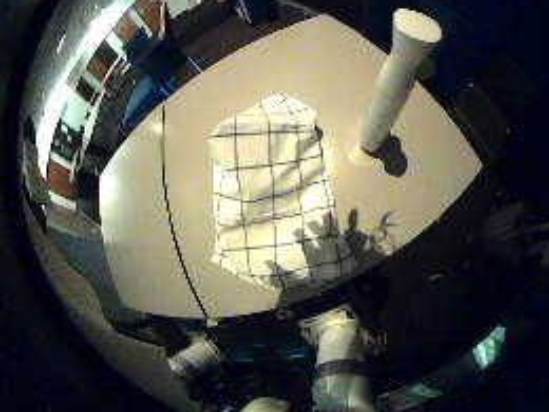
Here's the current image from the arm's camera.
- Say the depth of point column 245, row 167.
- 25.3 centimeters.
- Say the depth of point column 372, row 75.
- 27.4 centimeters.
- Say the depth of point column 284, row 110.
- 28.8 centimeters.
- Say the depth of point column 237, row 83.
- 42.1 centimeters.
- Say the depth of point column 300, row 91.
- 34.5 centimeters.
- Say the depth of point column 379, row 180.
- 28.0 centimeters.
